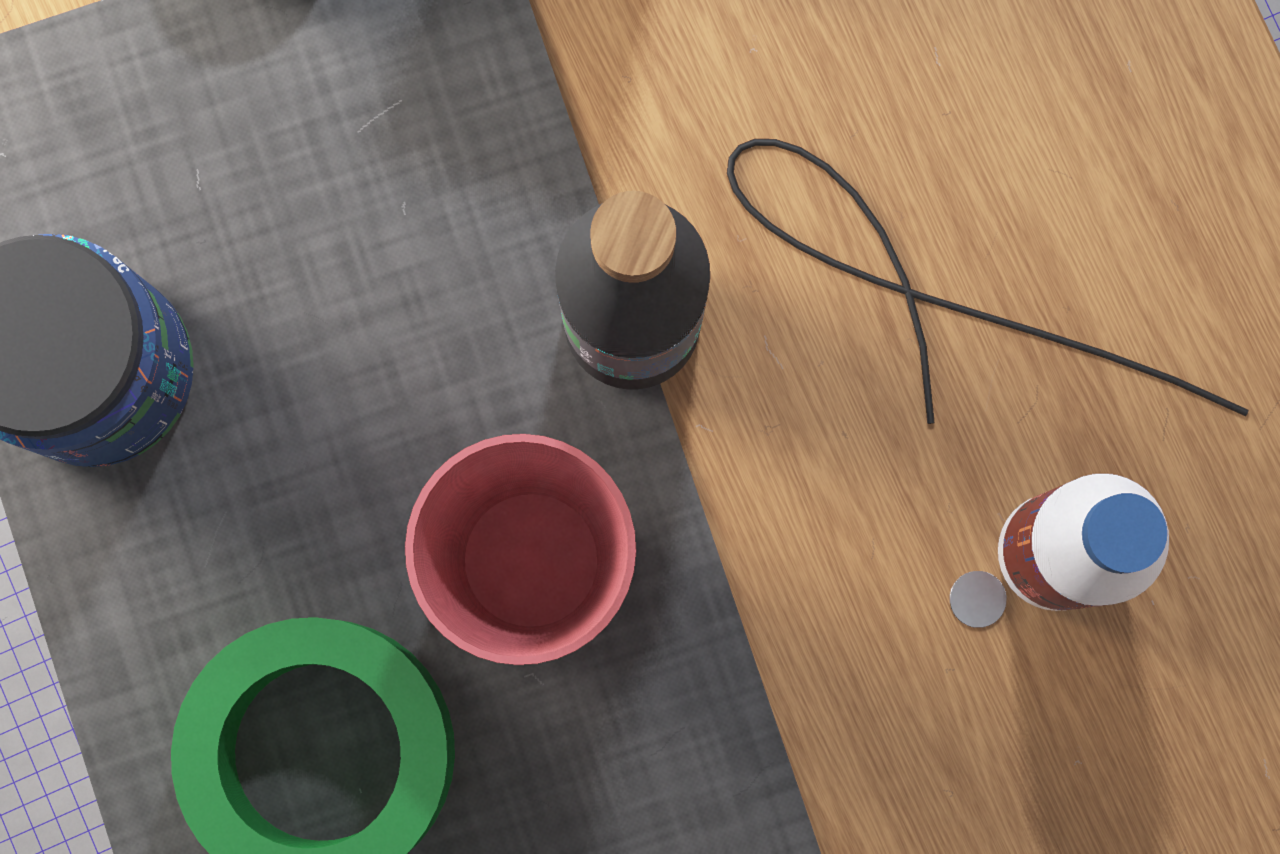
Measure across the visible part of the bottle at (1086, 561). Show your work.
Real size ≈ 5.0 cm
Edge pixels: (1071, 482), (1095, 606)
Apparent size = √((1095 - 1071)² + (606 - 482)²) = 126 px
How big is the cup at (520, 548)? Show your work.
Real size ≈ 9.0 cm
Edge pixels: (469, 652), (571, 446)
Apparent size = √((571 - 469)² + (652 - 446)²) = 230 px
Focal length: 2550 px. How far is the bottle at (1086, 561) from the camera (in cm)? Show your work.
Distance from the camera = focal length · real size / apparent size = 2550 · 5.0 / 126 = 101.2 cm
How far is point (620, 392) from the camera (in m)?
1.120
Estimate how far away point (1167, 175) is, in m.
1.133
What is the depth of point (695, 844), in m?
1.102
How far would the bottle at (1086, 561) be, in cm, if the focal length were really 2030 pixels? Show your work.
Distance from the camera = focal length · real size / apparent size = 2030 · 5.0 / 126 = 80.6 cm
